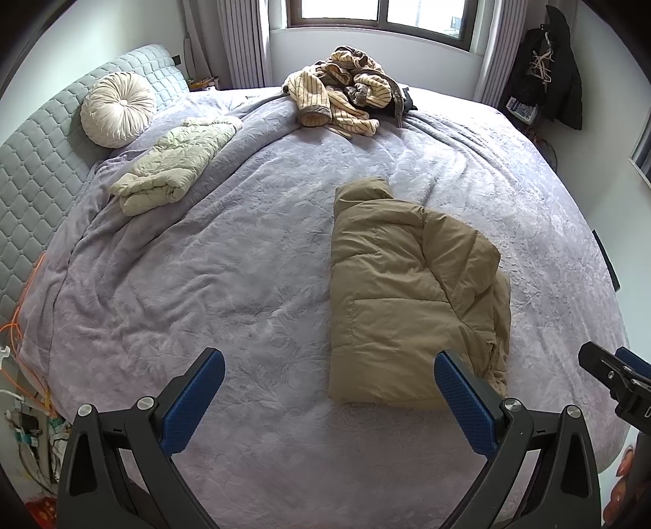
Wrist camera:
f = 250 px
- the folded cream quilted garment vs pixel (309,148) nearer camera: the folded cream quilted garment
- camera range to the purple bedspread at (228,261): 47.3 centimeters
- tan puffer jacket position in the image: (407,293)
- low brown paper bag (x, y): not in the image
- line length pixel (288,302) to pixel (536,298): 49.4 centimeters
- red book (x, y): not in view
